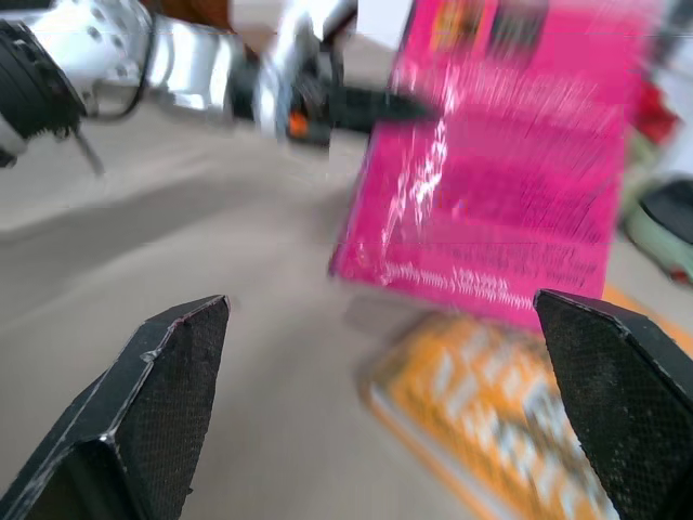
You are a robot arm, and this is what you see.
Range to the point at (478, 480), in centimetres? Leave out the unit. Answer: 23.1
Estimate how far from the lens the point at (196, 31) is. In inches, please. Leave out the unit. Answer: 10.6
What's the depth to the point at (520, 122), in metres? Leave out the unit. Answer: 0.237
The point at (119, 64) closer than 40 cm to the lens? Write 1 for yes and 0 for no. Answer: 1
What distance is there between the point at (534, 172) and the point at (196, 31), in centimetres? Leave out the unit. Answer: 22.4
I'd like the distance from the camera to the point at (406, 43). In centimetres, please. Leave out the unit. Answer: 26.1
